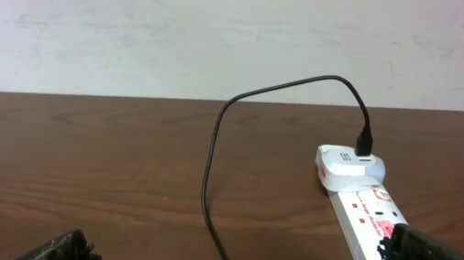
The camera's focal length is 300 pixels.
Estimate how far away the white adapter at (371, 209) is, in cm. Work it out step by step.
Real span: about 6.2 cm
Opposite edges: (339, 223), (393, 201)
Span in pixels = sqrt((393 - 339)^2 + (223 - 201)^2) = 58 px
Distance = focal length * real span / span in pixels = 300 * 6.2 / 58 = 32.1 cm
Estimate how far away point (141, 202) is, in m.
0.350
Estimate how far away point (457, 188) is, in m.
0.382
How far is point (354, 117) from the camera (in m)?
0.547
